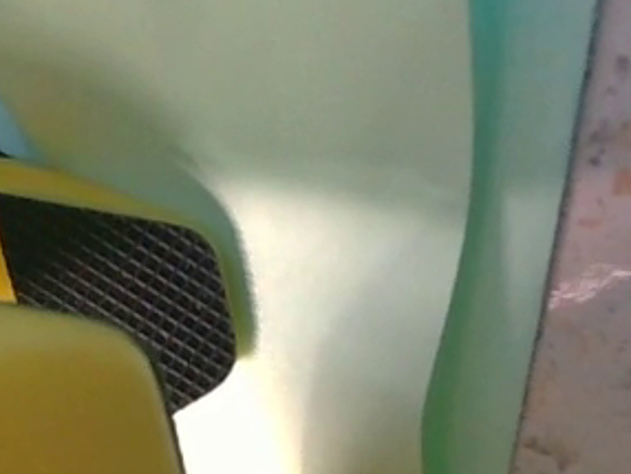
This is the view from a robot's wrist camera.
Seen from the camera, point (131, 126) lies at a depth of 87mm.
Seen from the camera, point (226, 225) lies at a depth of 85mm.
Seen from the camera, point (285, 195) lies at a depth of 79mm.
